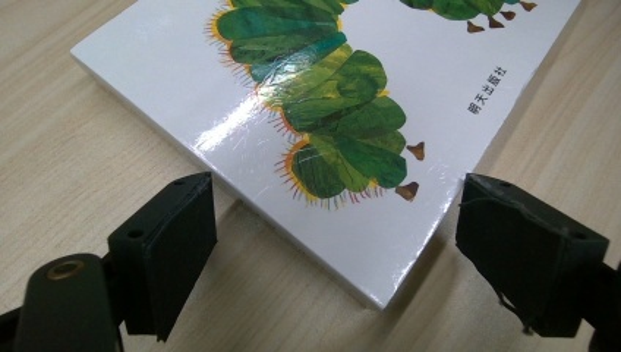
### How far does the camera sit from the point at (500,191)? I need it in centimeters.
I'd estimate 7.9 centimeters.

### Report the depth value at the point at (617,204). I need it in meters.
Approximately 0.116 meters.

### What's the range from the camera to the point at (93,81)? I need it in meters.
It's about 0.123 meters away.

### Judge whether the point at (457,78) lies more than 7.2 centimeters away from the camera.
Yes.

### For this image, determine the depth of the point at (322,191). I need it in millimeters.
87 millimeters or so.

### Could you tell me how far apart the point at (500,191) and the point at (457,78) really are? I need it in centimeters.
That's roughly 4.4 centimeters.

